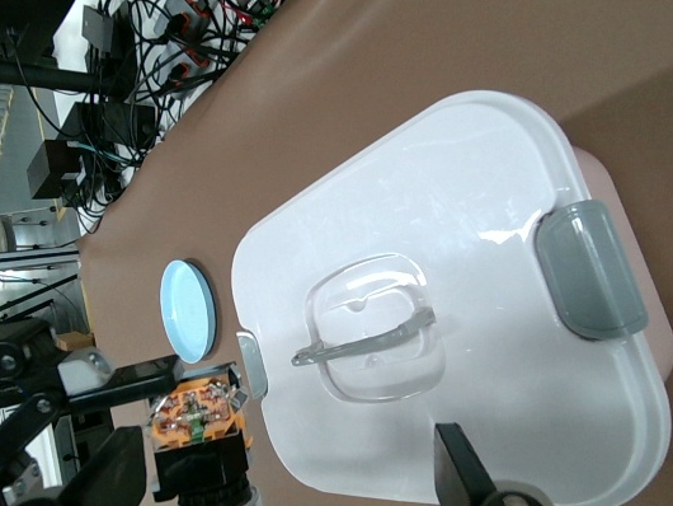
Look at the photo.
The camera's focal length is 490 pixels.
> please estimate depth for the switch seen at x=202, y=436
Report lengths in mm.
245 mm
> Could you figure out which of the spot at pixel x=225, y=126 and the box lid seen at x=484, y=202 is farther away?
the spot at pixel x=225, y=126
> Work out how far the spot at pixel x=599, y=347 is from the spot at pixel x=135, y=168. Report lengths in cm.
97.2 cm
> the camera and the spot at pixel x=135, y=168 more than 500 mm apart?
yep
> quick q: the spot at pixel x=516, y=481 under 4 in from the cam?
nope
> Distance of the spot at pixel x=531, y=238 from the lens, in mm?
255 mm
